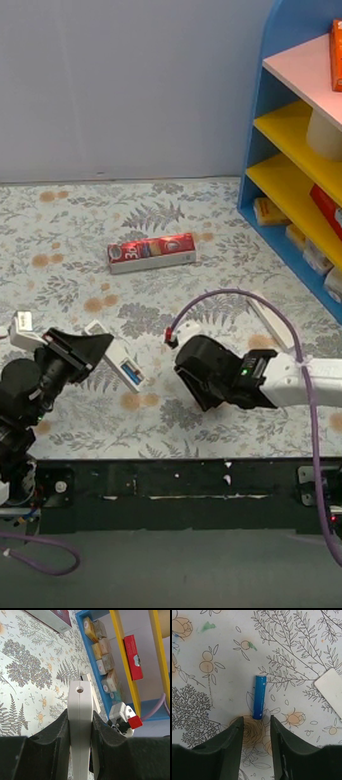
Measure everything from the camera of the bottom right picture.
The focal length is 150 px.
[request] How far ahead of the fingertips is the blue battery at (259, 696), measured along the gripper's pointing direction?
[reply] 0.014 meters
